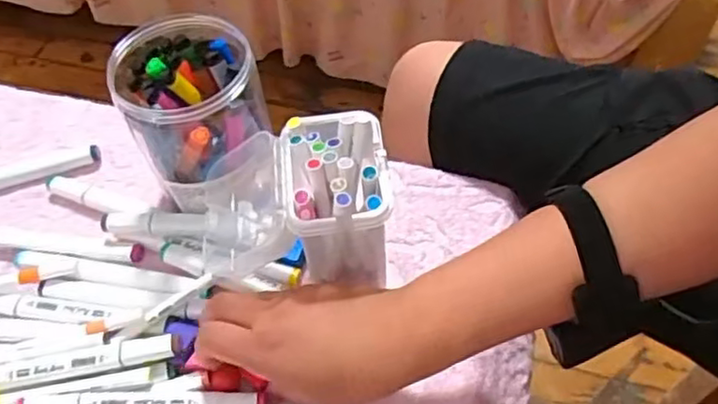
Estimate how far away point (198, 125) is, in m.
0.441
